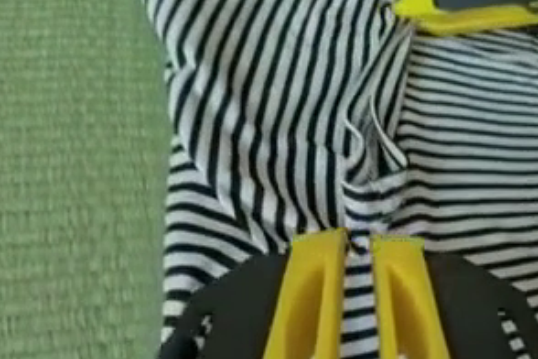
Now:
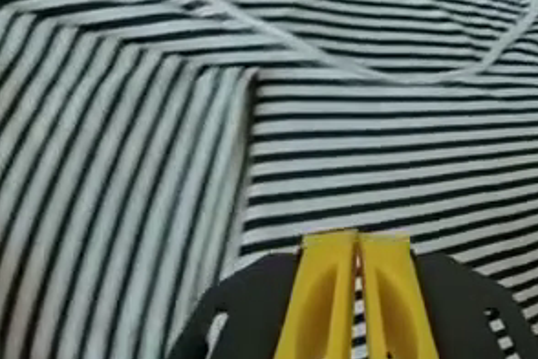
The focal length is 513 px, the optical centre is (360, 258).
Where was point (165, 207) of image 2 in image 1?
[341, 102]
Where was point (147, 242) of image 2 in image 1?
[331, 121]
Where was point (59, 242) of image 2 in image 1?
[269, 110]
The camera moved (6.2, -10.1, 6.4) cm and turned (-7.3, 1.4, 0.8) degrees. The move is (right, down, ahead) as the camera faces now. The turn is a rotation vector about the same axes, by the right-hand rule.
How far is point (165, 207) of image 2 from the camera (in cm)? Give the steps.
Same point in image 1: (341, 102)
Lens distortion: too large to triangulate
Estimated depth ~ 20.3 cm
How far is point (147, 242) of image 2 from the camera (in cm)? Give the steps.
Same point in image 1: (331, 121)
Lens distortion: too large to triangulate
Estimated depth ~ 19.6 cm
